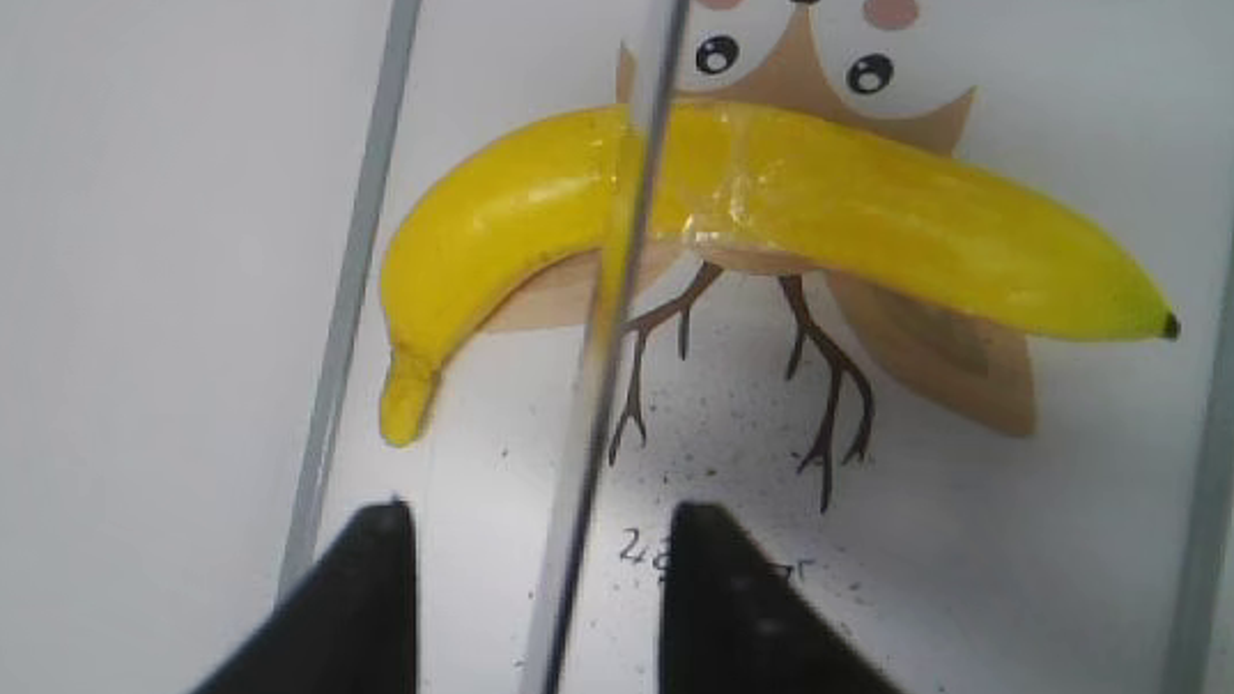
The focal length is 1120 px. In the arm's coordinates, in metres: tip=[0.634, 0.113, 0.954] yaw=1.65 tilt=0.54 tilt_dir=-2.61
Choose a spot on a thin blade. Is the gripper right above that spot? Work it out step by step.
Thin blade: pixel (660, 47)
Spot straight below the gripper: (699, 500)
Gap right in the picture ≈ -0.009 m
Gap up in the picture ≈ 0.119 m
Picture right, in the arm's axes = (cos(yaw), sin(yaw)) = (cos(1.65), sin(1.65)) = (-0.079, 0.997)
Picture up, in the arm's axes = (-sin(yaw), cos(yaw)) = (-0.997, -0.079)
Move = gap right * picture right + gap up * picture up = -0.009 * (-0.079, 0.997) + 0.119 * (-0.997, -0.079) = (-0.118, -0.018) m
New position = tip + move = (0.634, 0.113) + (-0.118, -0.018) = (0.516, 0.095) m
Distance to move = sqrt((-0.118)^2 + (-0.018)^2) = 0.119 m
Lined up (within 0.02 m)? 0.119 >= 0.02, so no
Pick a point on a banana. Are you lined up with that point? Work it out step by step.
Banana: pixel (860, 203)
Spot straight below the gripper: (699, 500)
Gap right in the picture ≈ 0.041 m
Gap up in the picture ≈ 0.069 m
Picture right, in the arm's axes = (cos(yaw), sin(yaw)) = (cos(1.65), sin(1.65)) = (-0.079, 0.997)
Picture up, in the arm's axes = (-sin(yaw), cos(yaw)) = (-0.997, -0.079)
Move = gap right * picture right + gap up * picture up = 0.041 * (-0.079, 0.997) + 0.069 * (-0.997, -0.079) = (-0.072, 0.035) m
New position = tip + move = (0.634, 0.113) + (-0.072, 0.035) = (0.562, 0.148) m
Distance to move = sqrt((-0.072)^2 + 0.035^2) = 0.080 m
Lined up (within 0.02 m)? 0.080 >= 0.02, so no
